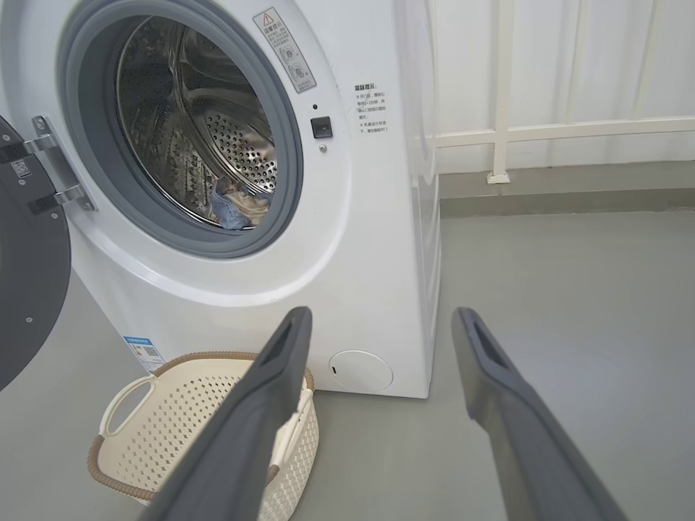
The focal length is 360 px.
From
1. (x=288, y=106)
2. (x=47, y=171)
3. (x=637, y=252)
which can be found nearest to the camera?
(x=288, y=106)

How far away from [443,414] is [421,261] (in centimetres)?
26.7

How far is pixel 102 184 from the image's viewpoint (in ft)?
1.629

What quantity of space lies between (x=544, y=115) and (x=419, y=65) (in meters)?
0.827

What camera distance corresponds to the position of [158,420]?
553 millimetres

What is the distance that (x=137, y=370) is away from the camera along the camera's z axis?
769 millimetres

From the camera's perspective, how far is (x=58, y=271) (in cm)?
49.3

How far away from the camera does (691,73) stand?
0.858 metres

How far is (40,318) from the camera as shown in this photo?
0.482 metres

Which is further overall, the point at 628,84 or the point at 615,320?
the point at 628,84

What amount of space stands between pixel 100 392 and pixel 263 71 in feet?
2.369

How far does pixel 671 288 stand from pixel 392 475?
0.677 meters

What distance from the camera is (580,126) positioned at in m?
0.967

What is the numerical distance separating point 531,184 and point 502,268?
37.7 cm

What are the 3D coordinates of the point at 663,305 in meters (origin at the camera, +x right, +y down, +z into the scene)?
(0.615, 0.089, 0.640)

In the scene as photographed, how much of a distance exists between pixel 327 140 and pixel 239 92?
1.293 feet

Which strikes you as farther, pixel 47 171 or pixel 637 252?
pixel 637 252

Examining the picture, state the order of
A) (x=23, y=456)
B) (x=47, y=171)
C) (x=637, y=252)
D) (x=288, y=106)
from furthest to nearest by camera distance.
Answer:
(x=637, y=252), (x=23, y=456), (x=47, y=171), (x=288, y=106)

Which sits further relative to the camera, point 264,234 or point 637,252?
point 637,252

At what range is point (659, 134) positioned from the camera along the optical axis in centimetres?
99.5

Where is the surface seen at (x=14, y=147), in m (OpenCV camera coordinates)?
(-0.406, -0.137, 0.437)

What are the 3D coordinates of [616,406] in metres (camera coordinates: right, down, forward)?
(0.400, 0.218, 0.496)

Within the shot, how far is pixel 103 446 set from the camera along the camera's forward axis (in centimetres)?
47.0
